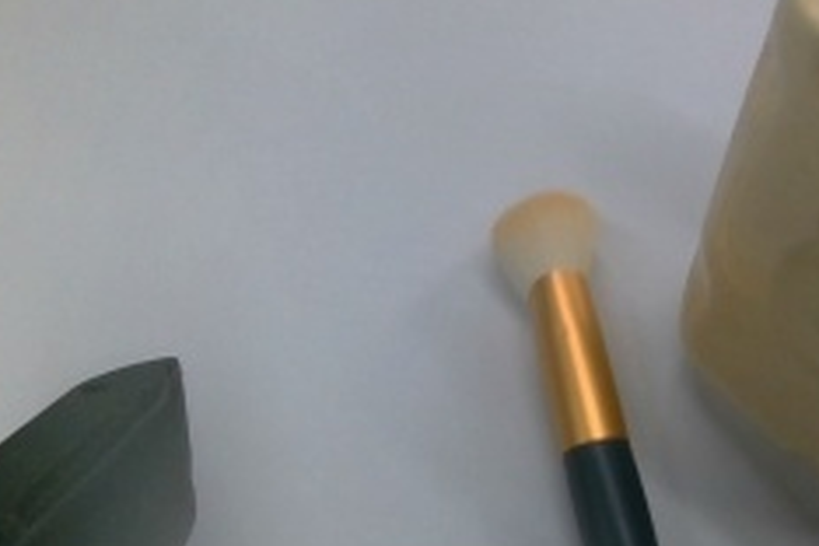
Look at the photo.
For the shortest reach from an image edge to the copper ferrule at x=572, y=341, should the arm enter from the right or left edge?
right
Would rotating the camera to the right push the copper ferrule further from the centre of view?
no
